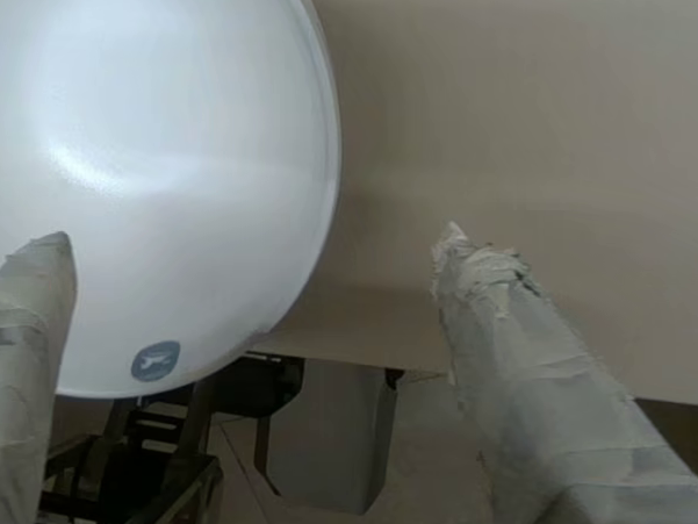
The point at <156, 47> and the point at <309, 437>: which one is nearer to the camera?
point at <156, 47>
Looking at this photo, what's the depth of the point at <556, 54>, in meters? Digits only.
0.189
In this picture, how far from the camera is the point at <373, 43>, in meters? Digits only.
0.189
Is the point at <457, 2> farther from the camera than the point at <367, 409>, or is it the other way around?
point at <367, 409>
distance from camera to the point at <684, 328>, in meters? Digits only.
0.221
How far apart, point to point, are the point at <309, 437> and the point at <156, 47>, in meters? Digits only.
0.937
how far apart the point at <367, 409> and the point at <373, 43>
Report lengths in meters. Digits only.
0.908
